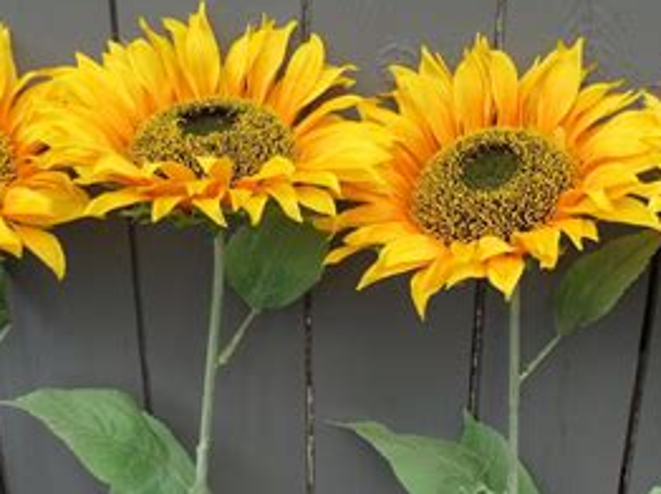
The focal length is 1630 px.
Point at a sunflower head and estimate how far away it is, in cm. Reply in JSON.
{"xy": [210, 124], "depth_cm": 97.5}
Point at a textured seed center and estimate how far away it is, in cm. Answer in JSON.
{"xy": [490, 185], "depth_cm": 96.9}
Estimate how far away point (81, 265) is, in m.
1.13
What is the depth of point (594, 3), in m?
1.04
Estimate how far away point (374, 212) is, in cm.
99.0
